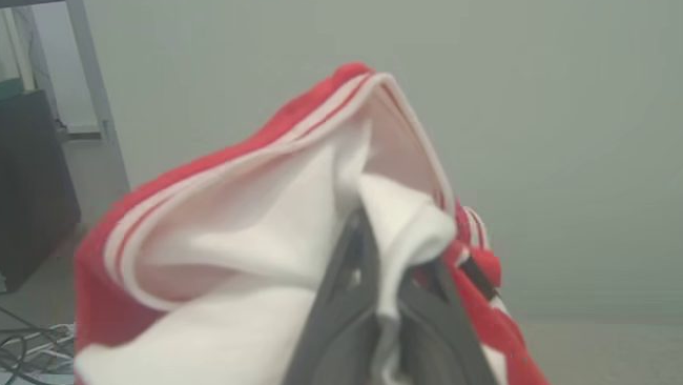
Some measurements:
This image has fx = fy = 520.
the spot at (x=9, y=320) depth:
53.2 in
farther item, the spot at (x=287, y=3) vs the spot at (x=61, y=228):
the spot at (x=61, y=228)
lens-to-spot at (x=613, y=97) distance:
22.8 in
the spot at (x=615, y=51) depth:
22.1 in
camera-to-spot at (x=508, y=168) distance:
25.3 in
